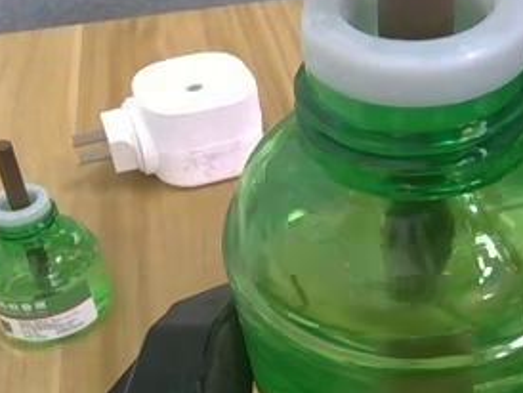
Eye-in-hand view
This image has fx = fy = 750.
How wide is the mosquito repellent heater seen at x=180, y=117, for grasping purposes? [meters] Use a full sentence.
The true width of the mosquito repellent heater seen at x=180, y=117 is 0.072 m.
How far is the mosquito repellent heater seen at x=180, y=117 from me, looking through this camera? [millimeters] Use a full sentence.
From where the picture was taken, the mosquito repellent heater seen at x=180, y=117 is about 324 mm away.
